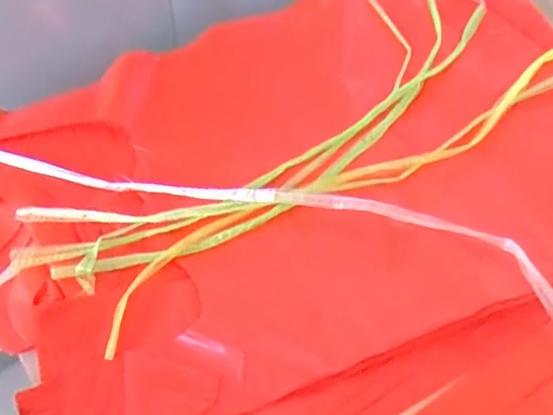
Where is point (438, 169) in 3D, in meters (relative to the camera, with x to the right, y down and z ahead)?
(0.132, -0.031, 0.531)

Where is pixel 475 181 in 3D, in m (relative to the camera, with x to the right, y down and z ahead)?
(0.161, -0.021, 0.528)

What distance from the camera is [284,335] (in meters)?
0.447

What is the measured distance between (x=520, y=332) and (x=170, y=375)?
0.814 ft

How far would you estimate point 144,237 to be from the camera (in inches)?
19.07

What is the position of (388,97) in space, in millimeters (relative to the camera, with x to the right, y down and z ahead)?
(97, -95, 566)

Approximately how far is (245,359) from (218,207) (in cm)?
12.3

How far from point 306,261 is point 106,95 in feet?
0.799

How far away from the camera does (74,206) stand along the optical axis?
49.1 centimetres

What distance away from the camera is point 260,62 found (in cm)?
59.2

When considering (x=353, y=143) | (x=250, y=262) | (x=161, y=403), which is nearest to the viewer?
(x=161, y=403)

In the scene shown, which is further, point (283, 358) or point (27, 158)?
point (27, 158)

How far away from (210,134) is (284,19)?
0.165 m

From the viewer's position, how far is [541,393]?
455 millimetres

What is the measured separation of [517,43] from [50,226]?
0.459m

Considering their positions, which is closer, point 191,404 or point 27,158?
point 191,404

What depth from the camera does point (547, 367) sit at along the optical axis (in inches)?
18.13

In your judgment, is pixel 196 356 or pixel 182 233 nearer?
pixel 196 356

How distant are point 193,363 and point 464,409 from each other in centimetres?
18.5

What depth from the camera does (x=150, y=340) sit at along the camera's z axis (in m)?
0.438

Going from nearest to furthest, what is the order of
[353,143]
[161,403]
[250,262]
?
[161,403]
[250,262]
[353,143]

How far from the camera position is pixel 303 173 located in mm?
516

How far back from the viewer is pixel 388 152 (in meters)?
0.537
